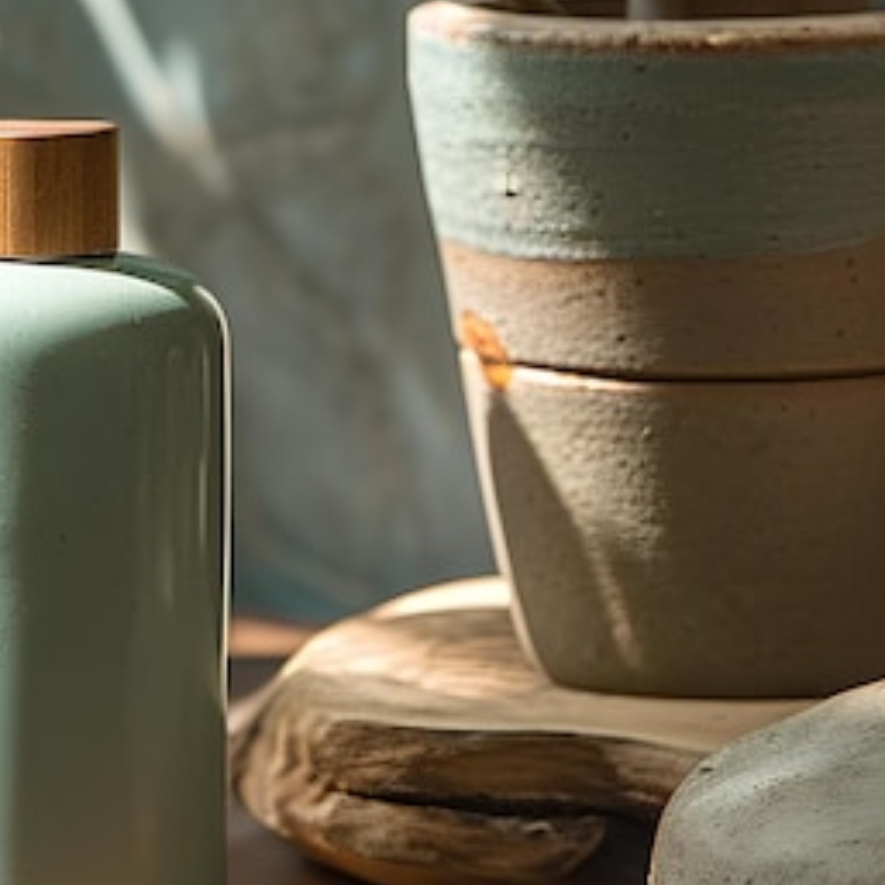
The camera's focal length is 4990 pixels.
The mint green bottle is how far from the camera? A rough figure will do. Don't use digits.
ninety-six centimetres

